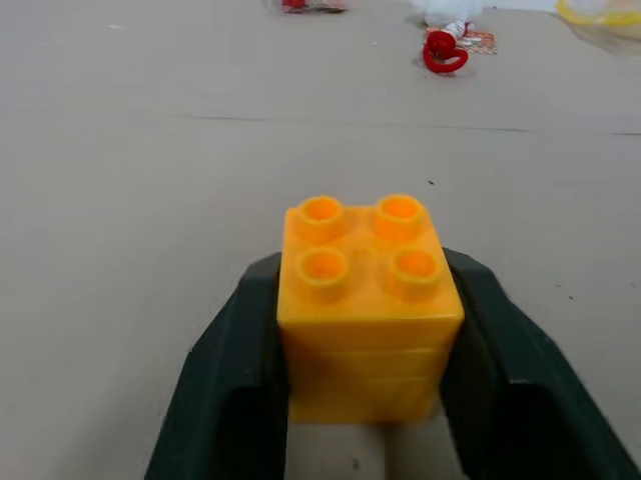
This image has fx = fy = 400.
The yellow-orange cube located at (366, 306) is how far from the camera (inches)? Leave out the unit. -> 2.7
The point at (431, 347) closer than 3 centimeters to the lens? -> No.
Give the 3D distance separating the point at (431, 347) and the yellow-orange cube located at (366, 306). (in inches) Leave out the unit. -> 0.6
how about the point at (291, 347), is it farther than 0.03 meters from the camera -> Yes.
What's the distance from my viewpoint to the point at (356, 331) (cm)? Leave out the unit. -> 6.8
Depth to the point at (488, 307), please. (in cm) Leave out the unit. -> 6.7
